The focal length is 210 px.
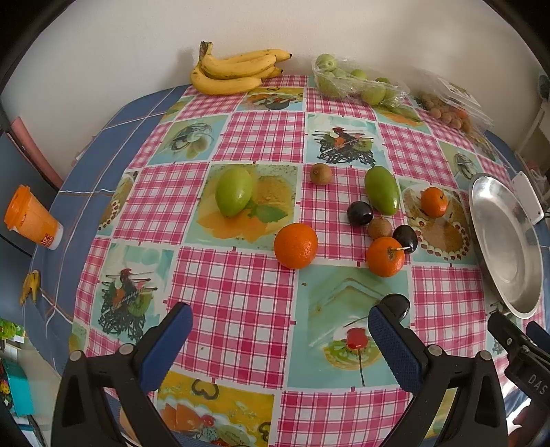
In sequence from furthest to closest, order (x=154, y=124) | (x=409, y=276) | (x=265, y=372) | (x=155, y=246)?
(x=154, y=124) > (x=155, y=246) > (x=409, y=276) > (x=265, y=372)

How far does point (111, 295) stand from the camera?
18.5 centimetres

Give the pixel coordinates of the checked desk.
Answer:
[234, 296]

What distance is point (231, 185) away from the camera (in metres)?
0.20

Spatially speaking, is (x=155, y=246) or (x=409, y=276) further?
(x=155, y=246)

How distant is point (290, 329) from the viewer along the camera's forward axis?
168mm

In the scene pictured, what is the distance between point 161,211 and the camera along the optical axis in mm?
229

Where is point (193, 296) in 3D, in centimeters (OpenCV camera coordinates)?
(-8.0, 5.1, 18.4)

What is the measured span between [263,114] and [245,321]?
30.1 cm

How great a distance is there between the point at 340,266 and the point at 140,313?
0.686 feet

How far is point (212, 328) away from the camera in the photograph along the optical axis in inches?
6.73

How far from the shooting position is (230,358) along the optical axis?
15.9 cm

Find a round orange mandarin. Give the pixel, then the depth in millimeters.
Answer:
(296, 245), 167 millimeters

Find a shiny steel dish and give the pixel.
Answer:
[505,237]

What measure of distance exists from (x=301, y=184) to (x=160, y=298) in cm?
19.6

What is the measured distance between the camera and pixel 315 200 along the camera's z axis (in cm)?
22.3

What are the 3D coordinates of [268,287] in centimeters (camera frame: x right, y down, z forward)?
(-0.9, 4.0, 18.5)

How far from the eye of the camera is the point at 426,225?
0.20 m

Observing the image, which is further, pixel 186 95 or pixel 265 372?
pixel 186 95

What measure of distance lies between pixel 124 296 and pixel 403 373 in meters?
0.25
